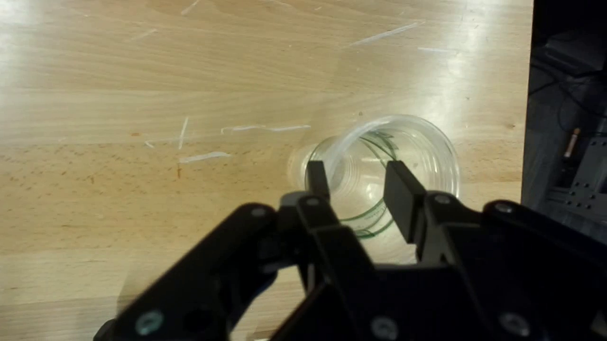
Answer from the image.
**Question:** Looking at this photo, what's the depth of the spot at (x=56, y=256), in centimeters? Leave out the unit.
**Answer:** 27.4

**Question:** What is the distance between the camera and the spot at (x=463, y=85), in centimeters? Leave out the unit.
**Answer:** 31.8

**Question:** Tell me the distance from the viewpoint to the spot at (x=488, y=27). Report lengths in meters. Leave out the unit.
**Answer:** 0.320

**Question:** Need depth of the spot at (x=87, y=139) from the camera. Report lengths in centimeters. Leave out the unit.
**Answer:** 27.3

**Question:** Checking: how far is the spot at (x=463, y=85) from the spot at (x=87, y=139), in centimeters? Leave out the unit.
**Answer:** 32.2

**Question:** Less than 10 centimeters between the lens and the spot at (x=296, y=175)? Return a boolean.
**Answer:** False

